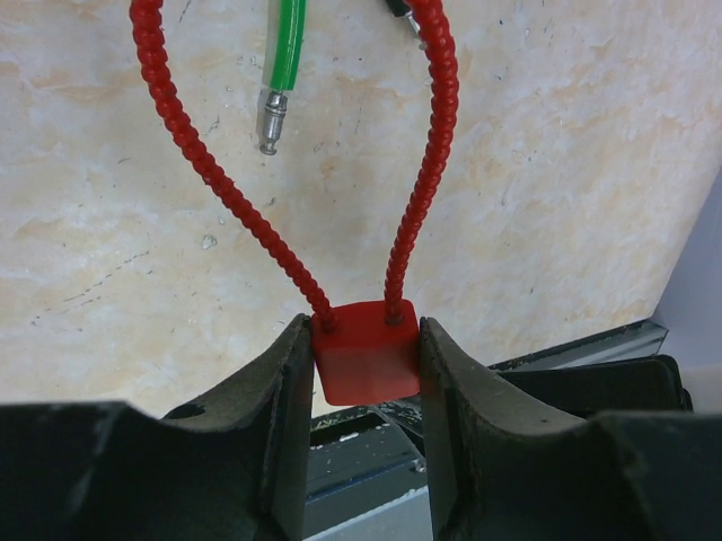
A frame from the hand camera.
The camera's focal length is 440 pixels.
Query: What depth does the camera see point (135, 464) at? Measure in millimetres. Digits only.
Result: 39
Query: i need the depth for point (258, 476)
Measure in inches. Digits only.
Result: 3
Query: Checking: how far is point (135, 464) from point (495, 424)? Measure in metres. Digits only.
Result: 0.04
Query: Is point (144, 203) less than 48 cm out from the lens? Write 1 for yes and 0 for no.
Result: 1
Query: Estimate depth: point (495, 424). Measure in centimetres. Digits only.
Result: 6
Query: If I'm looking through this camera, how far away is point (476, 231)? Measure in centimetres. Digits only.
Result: 36
